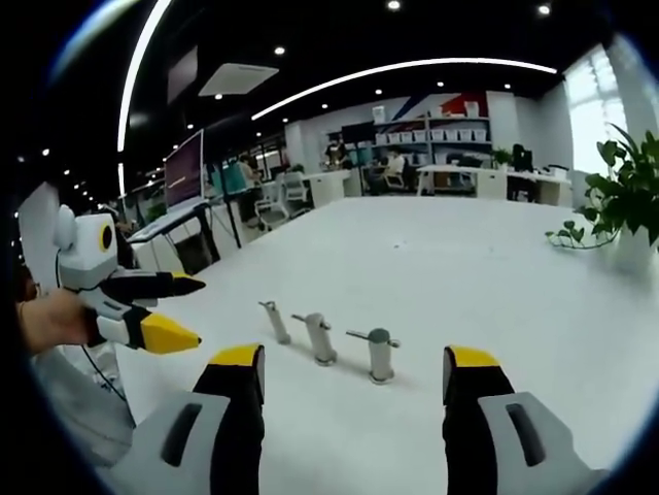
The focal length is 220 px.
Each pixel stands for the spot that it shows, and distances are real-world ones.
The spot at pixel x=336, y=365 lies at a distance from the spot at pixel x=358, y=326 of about 0.07 metres.
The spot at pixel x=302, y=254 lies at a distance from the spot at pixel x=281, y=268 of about 0.08 metres.
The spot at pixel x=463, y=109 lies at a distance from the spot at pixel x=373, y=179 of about 3.02 metres.
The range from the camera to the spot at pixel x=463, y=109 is 3.85 metres.
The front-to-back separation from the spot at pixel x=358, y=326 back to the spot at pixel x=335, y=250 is 0.25 metres.
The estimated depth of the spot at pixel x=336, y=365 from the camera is 0.23 metres.
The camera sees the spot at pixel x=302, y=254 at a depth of 0.54 metres.
